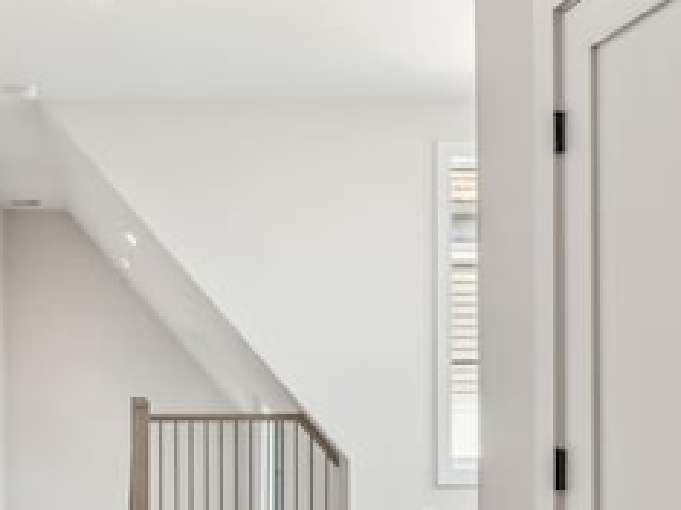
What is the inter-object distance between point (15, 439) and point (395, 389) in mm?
4759

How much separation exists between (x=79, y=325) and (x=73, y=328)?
6 cm

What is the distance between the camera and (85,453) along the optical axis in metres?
9.14

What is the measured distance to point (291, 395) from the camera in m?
5.64

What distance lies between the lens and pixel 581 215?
90.4 inches

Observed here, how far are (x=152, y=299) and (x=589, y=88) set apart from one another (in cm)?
672

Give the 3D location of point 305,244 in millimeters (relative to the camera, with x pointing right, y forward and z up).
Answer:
(-213, 5708, 50)

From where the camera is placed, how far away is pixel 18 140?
20.7 ft

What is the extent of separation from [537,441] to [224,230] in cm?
346

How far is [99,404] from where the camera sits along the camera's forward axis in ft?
30.3

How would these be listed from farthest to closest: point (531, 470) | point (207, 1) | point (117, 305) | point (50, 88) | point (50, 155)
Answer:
point (117, 305), point (50, 155), point (50, 88), point (207, 1), point (531, 470)

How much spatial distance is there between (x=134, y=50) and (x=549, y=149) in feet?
8.92

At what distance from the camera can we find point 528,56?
2564mm

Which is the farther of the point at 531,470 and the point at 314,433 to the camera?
the point at 314,433

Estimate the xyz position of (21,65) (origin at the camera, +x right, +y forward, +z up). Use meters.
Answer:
(-1.55, 4.74, 0.93)

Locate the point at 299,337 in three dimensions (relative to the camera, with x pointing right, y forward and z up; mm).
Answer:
(-239, 5643, -469)

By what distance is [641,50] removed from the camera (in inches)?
83.6

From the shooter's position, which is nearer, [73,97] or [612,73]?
[612,73]

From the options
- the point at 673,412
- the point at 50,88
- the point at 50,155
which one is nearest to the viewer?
the point at 673,412

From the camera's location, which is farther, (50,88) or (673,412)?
(50,88)

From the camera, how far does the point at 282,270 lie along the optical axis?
18.6 ft

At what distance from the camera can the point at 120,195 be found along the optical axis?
5564mm

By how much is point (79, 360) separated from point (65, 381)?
9.5 inches
